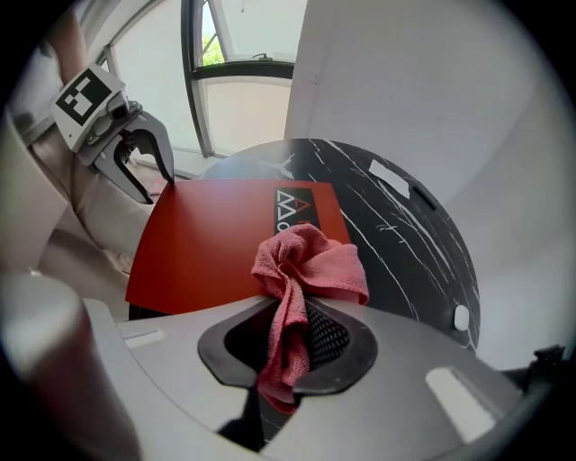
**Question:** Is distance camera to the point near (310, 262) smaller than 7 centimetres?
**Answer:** No.

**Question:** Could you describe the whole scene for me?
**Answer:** A wide-angle view looks down past a grey gripper with black jaws pinching a pinkish-red cloth. Below it, a flat red item with a black panel of white and red lettering lies on a round black table with white veins. At the left, a person holds another gripper bearing a black and white square marker, and a window and pale walls are behind.

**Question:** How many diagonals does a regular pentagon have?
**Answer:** Five diagonals

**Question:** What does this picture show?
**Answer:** A gripper holds a crumpled pinkish-red cloth over a flat red box or book on a round black marbled table, with a second gripper off to the left.

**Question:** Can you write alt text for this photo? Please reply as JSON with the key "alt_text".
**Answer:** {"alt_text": "Gripper holding a pinkish-red cloth above a flat red item on a round black marbled table, with a second gripper at the left"}

